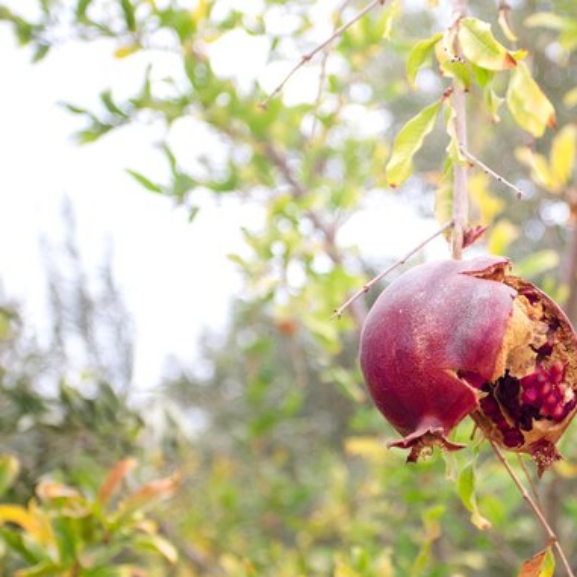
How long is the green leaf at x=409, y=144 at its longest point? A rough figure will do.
It's 40 mm long.

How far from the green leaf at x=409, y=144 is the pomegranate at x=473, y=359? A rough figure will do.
115 mm

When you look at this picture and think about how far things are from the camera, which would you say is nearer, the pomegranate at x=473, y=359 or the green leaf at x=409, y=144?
The pomegranate is nearer.

